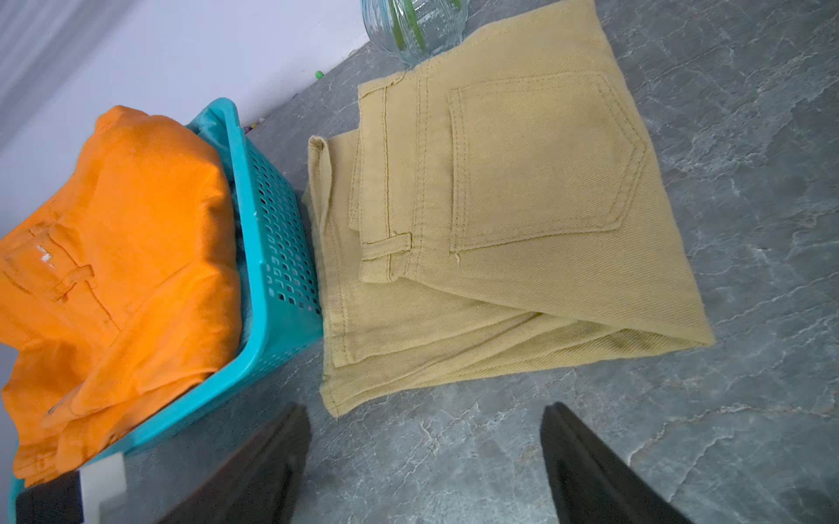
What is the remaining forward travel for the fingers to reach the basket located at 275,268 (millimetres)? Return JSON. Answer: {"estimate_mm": 130}
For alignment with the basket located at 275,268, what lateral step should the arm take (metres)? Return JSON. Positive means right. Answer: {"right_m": -0.108}
